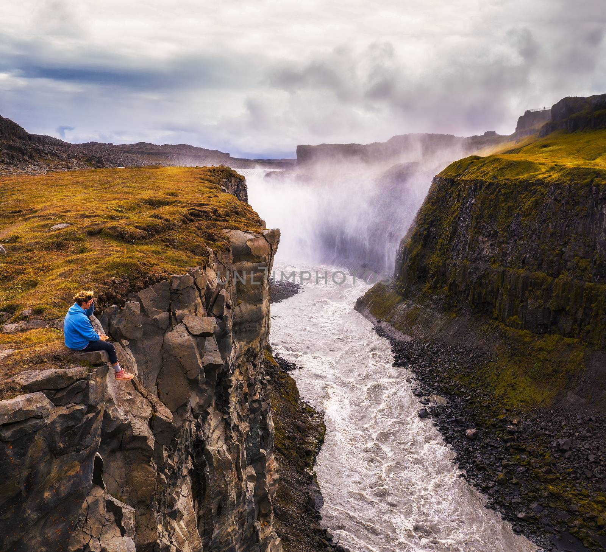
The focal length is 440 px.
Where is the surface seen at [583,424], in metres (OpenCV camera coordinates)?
(29.17, 15.44, 45.28)

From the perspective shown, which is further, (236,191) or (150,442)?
(236,191)

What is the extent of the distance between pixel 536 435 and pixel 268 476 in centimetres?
3263

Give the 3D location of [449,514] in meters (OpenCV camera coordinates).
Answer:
(12.69, 20.72, 37.75)

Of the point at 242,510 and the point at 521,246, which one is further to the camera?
the point at 521,246

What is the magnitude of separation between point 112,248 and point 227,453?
11119mm

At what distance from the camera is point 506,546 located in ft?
113

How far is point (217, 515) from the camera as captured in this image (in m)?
20.1

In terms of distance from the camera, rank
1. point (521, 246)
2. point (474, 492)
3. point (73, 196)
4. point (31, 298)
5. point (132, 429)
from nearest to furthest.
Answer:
point (132, 429) → point (31, 298) → point (73, 196) → point (474, 492) → point (521, 246)

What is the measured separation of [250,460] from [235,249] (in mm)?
13049

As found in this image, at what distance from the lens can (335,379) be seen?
199ft

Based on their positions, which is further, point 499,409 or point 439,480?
point 499,409

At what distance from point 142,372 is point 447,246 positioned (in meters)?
69.5

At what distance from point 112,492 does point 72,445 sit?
309 centimetres

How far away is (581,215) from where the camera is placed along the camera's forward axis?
5547 centimetres

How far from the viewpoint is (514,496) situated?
38.8 m

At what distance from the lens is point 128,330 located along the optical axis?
1541 cm

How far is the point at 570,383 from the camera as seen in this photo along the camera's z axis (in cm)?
5031

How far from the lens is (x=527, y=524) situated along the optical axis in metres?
36.2

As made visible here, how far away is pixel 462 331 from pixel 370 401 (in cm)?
2092

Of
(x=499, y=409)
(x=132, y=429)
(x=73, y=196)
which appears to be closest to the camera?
(x=132, y=429)

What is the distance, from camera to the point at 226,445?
70.8ft

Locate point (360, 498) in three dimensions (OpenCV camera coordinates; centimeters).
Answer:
(517, 1991, 3900)
